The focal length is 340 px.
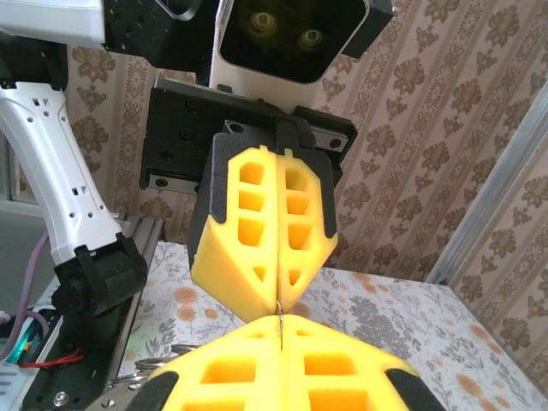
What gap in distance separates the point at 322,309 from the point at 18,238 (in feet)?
1.767

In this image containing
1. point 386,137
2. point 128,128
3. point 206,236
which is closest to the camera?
point 206,236

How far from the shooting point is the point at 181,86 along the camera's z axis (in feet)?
0.434

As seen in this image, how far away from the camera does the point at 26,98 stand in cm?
34.1

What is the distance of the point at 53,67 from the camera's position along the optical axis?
35.4cm

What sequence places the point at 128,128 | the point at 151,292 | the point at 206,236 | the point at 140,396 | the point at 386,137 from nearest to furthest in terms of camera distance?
the point at 140,396 < the point at 206,236 < the point at 151,292 < the point at 128,128 < the point at 386,137

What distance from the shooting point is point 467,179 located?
2.567 ft

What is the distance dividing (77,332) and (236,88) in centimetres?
37.2

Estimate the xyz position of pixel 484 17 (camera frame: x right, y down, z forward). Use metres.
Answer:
(0.391, -0.353, 0.621)

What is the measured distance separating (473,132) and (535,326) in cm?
41.8

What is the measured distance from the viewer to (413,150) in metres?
0.729

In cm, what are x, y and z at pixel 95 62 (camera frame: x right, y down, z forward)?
(-30.9, -24.4, 56.5)

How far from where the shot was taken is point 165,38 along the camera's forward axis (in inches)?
8.33

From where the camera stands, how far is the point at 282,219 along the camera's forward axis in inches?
4.84

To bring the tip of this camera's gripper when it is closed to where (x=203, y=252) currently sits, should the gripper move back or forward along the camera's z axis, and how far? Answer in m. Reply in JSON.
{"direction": "forward", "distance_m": 0.023}

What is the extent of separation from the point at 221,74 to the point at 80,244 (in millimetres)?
290

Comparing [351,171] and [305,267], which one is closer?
[305,267]

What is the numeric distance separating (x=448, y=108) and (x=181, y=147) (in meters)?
0.701

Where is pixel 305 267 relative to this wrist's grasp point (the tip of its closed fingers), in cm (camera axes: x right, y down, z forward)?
(0.9, -1.4, 2.5)

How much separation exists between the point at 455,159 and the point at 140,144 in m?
0.676

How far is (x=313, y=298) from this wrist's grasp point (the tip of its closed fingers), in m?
0.570

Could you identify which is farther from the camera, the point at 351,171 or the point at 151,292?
the point at 351,171

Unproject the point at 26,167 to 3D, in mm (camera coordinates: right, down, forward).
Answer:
(-269, -41, 355)

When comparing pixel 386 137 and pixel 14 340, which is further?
pixel 386 137

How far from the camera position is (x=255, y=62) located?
134mm

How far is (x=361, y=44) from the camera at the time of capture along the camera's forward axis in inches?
4.99

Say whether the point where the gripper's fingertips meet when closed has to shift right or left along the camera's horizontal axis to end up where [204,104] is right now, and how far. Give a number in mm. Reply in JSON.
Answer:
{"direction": "left", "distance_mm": 30}
